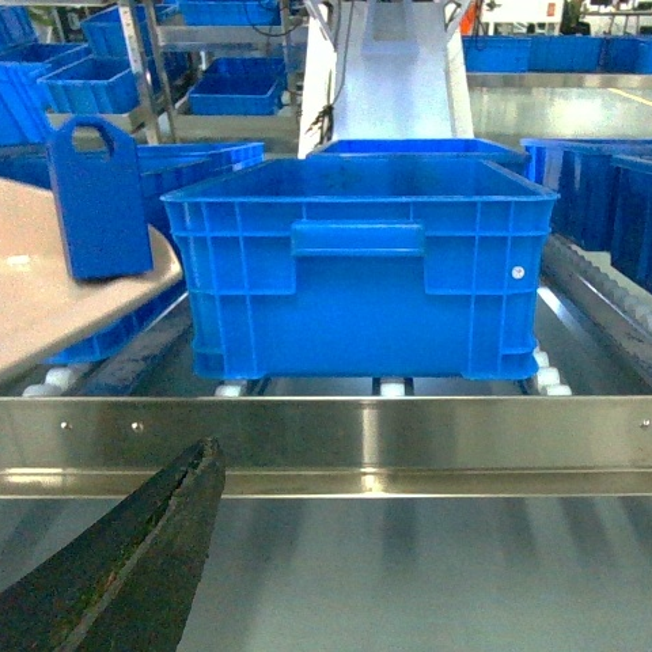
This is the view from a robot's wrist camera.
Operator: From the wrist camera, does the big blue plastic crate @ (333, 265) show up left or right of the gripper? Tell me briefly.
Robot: Left, judging by the image.
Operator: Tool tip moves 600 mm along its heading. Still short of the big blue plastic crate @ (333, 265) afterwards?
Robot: No.
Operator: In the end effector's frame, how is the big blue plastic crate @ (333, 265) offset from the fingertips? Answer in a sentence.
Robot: Move the gripper 64 mm to the left, 105 mm down and 342 mm forward.
